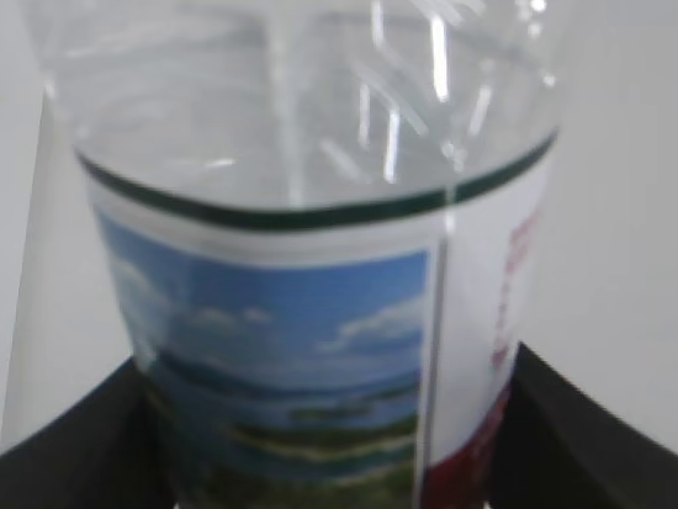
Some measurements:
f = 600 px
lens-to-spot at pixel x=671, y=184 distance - 27.7 cm.
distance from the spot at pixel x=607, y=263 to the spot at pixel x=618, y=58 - 9.7 cm.
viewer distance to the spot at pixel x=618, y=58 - 28.6 cm.
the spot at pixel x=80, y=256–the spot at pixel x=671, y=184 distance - 32.8 cm.
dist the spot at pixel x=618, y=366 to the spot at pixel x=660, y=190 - 8.3 cm.
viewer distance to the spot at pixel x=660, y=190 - 27.8 cm.
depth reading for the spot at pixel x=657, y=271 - 27.8 cm.
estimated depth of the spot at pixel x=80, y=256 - 37.6 cm.
